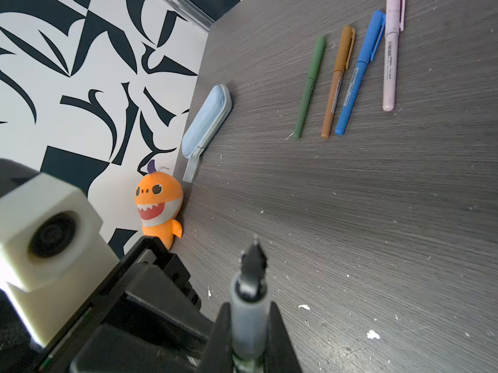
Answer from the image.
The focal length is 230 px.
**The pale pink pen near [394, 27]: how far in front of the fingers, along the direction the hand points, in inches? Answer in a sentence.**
The along-axis distance from the fingertips to the pale pink pen near [394, 27] works out to 9.2 in.

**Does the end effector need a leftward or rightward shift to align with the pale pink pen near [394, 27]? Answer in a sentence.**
For alignment with the pale pink pen near [394, 27], the direction of travel is right.

